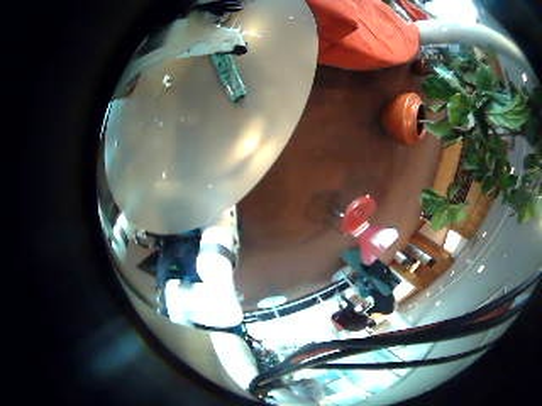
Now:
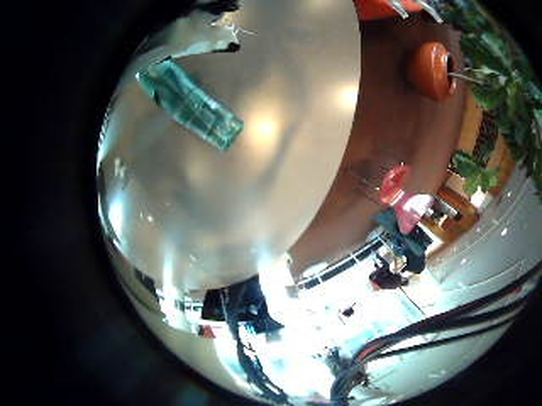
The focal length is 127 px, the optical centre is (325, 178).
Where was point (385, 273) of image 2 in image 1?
[349, 313]
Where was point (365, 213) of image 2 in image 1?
[331, 249]
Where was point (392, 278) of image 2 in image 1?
[357, 318]
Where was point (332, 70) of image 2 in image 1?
[293, 87]
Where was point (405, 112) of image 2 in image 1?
[378, 154]
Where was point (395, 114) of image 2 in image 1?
[368, 154]
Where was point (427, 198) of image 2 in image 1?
[395, 234]
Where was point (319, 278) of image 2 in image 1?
[276, 312]
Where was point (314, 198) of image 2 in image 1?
[266, 157]
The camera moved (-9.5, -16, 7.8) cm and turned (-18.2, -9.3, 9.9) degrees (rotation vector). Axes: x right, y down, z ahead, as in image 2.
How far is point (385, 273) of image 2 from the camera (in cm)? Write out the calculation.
Same point in image 1: (349, 313)
Lens distortion: too large to triangulate
Estimated depth ≈ 204.1 cm
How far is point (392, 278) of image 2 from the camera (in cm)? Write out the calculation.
Same point in image 1: (357, 318)
Lens distortion: too large to triangulate
Estimated depth ≈ 185.0 cm
